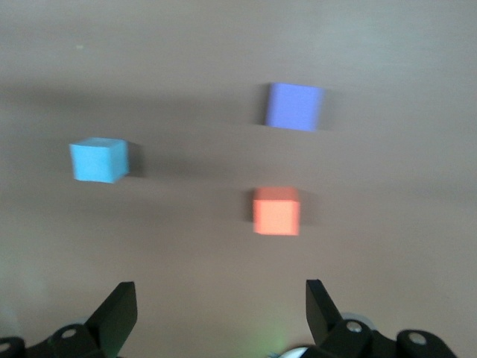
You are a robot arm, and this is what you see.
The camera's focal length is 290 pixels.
With x increasing to the right across the image, is the x-coordinate of the orange block near (276,203) greater than that of the blue block near (100,158)? Answer in JSON.
Answer: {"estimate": "yes"}
To line the blue block near (100,158) up horizontally with the orange block near (276,203) in the image, which way should it slide, right or left? Answer in JSON.
Answer: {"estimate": "right"}
